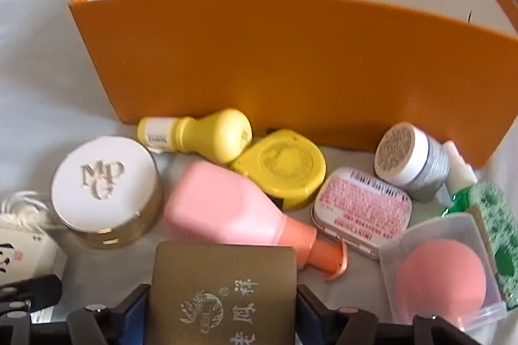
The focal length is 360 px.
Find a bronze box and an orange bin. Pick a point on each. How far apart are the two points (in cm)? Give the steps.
Bronze box: at (222, 313), depth ≈ 11.9 cm
Orange bin: at (306, 73), depth ≈ 20.3 cm
Offset in the image plane ≈ 12.5 cm
Depth offset = 20.3 - 11.9 = 8.4 cm
Total distance = √(offset in the image plane² + depth offset²) = √(12.5² + 8.4²) = 15.1 cm
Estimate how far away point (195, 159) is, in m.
0.26
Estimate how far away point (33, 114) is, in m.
0.32
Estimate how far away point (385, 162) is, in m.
0.21
